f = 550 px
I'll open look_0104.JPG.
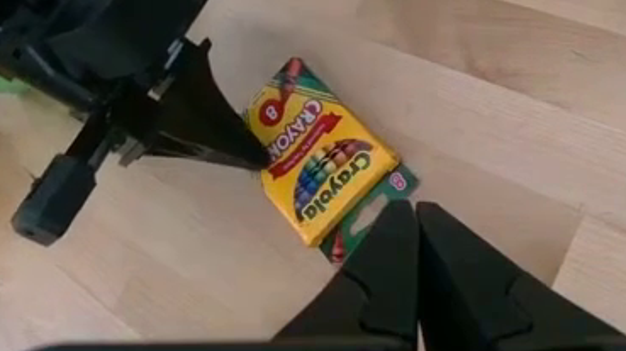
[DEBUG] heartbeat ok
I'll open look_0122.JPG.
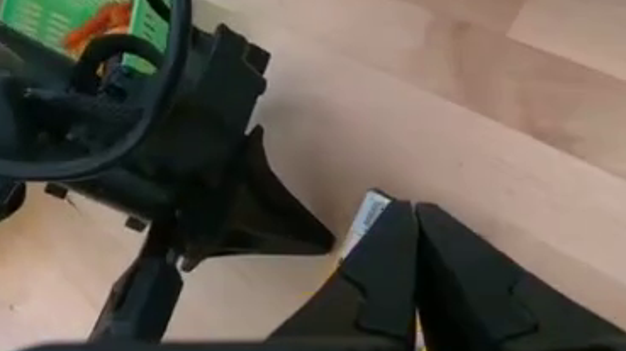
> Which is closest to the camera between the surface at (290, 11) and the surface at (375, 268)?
surface at (375, 268)
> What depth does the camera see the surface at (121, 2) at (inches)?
17.9
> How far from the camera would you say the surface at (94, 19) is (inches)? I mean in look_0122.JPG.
18.3
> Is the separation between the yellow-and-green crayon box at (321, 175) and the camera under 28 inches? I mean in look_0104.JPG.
Yes
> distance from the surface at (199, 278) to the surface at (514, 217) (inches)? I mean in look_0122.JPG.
7.9
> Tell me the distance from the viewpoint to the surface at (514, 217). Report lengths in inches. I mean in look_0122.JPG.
10.9
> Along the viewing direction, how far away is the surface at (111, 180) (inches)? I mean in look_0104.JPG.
16.4
